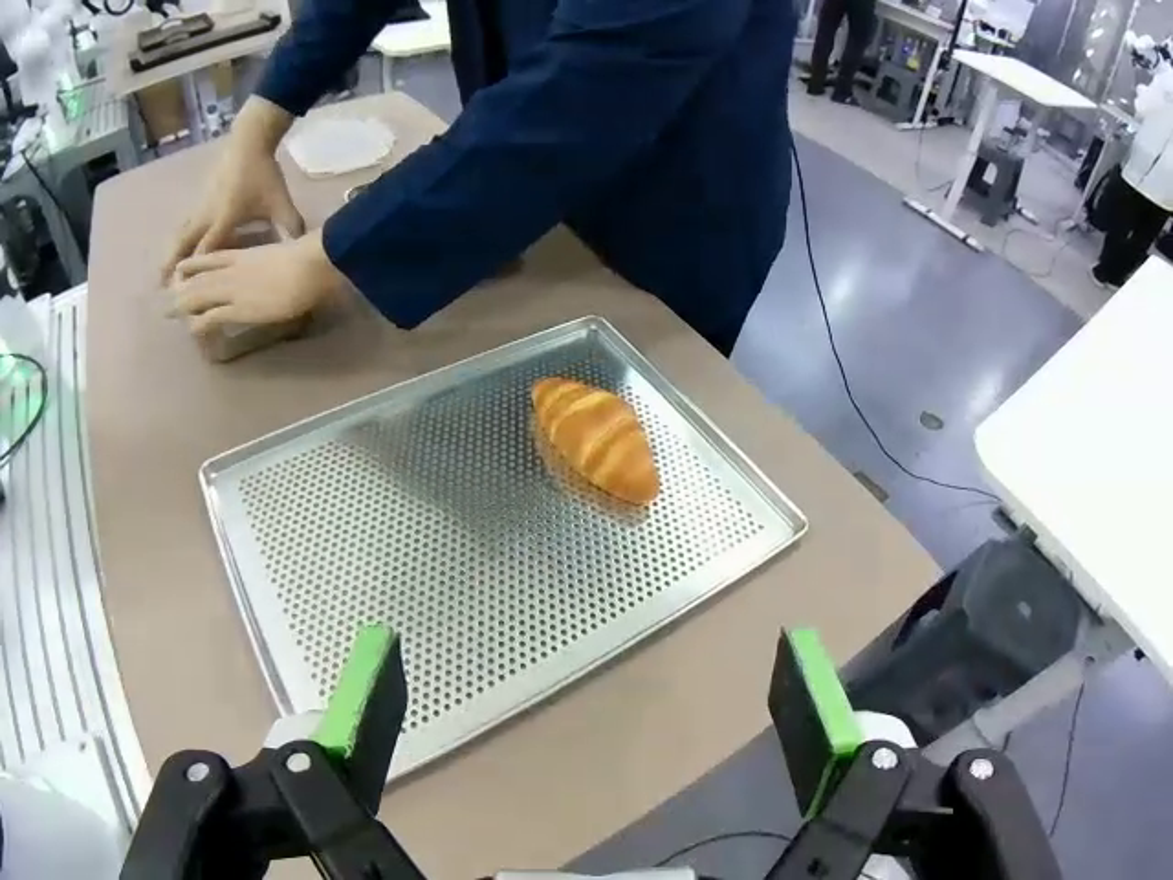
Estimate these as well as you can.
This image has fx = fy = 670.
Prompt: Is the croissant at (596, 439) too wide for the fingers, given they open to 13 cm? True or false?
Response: false

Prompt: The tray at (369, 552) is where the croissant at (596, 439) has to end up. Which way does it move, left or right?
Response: left

